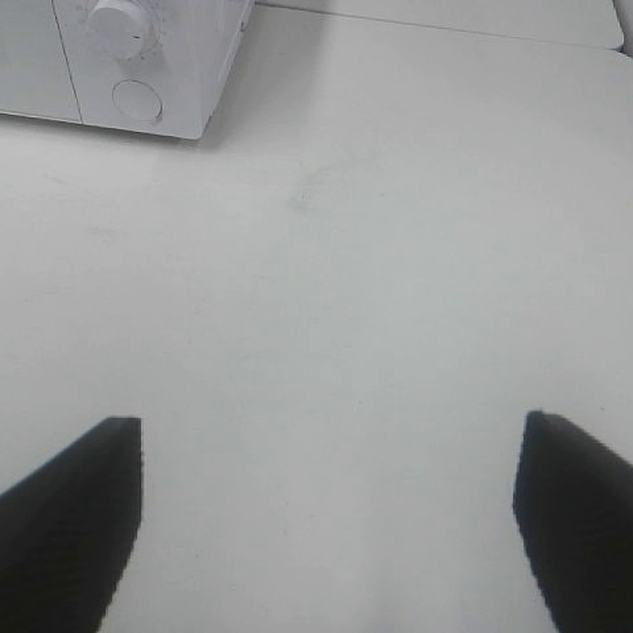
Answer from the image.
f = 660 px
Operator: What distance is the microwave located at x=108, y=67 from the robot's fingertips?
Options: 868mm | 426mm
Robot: 426mm
